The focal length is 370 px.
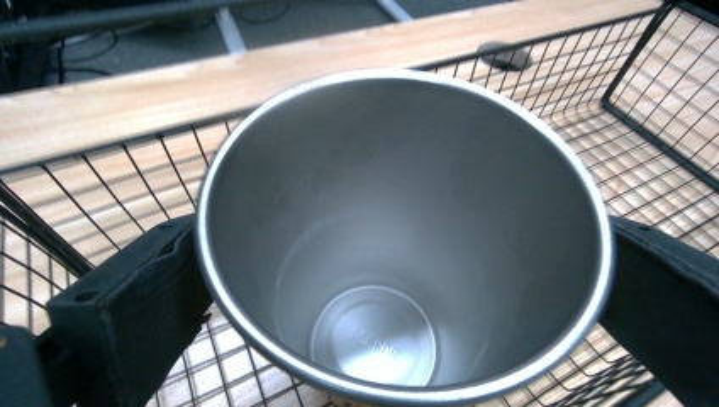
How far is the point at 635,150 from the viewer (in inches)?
10.21

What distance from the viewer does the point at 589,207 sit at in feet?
0.242

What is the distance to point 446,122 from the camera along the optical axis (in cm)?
11.0

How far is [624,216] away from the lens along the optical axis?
8.68 inches

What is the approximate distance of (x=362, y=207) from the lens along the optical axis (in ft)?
0.454

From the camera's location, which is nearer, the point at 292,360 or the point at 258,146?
the point at 292,360

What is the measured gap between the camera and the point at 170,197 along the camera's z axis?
214mm

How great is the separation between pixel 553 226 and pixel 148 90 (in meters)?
0.290

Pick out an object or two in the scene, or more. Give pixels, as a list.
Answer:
- basket mesh (645, 109)

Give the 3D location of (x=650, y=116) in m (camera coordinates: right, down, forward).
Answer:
(0.214, -0.064, 0.267)

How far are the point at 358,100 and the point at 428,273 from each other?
0.076 m

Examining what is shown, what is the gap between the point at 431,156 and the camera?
0.392 ft

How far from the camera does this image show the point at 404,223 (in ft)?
0.464

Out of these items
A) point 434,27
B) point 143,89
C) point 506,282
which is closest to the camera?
point 506,282

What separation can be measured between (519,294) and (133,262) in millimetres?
89

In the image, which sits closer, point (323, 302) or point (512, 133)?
point (512, 133)

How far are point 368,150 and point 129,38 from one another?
175.9cm

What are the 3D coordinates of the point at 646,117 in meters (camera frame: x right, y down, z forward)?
(0.215, -0.063, 0.271)
